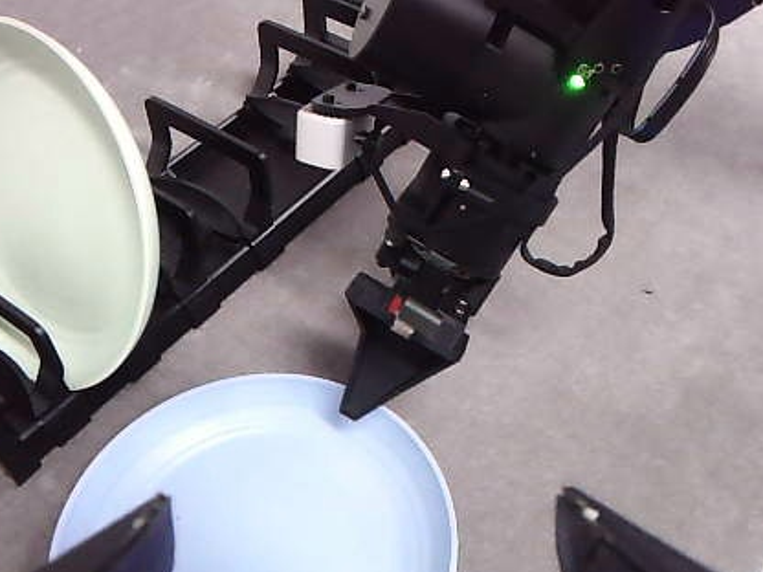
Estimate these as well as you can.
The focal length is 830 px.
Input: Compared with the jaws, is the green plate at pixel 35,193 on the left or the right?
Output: Easy: left.
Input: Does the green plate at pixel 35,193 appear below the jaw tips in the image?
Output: No.
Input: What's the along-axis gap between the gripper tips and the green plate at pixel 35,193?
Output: About 353 mm, forward only.
